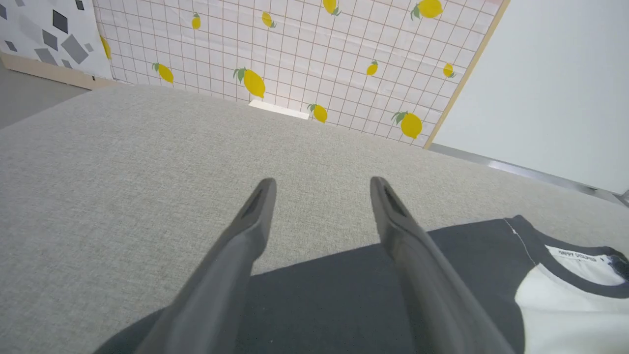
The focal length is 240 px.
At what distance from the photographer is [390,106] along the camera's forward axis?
843 mm

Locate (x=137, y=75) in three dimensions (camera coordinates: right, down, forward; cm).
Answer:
(-66.7, -35.1, 89.6)

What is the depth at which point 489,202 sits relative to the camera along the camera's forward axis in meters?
0.294

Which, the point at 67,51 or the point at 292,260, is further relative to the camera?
the point at 67,51

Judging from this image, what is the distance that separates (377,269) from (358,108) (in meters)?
0.749

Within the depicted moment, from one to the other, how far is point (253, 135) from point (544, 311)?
1.085ft

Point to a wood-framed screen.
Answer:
[304,54]

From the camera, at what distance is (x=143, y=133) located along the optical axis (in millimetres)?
263

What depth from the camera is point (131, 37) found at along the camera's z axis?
81.2 centimetres

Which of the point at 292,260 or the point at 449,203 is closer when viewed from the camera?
the point at 292,260

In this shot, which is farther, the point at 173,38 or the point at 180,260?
the point at 173,38

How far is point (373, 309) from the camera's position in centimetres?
15.9

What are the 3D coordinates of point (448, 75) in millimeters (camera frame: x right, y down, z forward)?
(436, -295, 759)

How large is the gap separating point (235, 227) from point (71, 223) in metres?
0.172

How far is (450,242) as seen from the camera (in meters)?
0.220

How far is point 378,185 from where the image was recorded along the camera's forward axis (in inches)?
3.91

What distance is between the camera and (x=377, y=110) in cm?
85.8

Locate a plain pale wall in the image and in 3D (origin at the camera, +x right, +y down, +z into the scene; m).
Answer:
(551, 83), at (0.919, -0.324, 0.879)

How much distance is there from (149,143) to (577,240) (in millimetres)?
506
